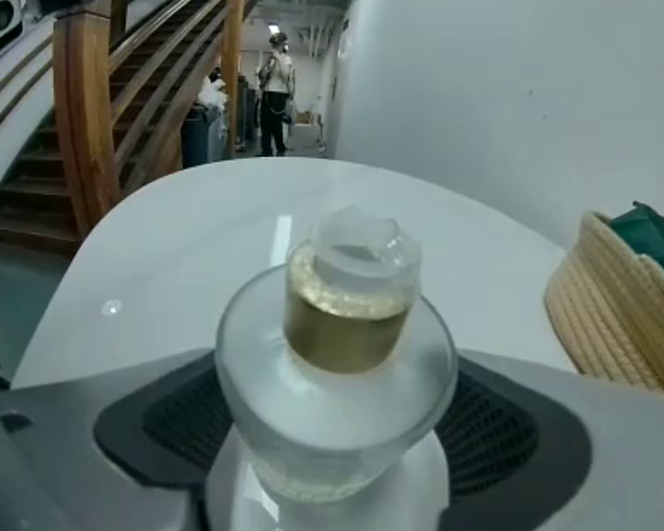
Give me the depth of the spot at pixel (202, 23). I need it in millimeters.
It's roughly 1508mm from the lens.
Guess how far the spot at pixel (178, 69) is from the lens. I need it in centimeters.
About 127.9cm from the camera.
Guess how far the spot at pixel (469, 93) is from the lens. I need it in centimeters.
It's 56.3cm away.
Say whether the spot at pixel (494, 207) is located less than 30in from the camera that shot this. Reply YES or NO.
YES
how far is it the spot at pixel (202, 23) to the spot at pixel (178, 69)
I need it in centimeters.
About 81.0cm, straight-line.
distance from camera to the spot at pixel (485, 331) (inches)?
7.5in.
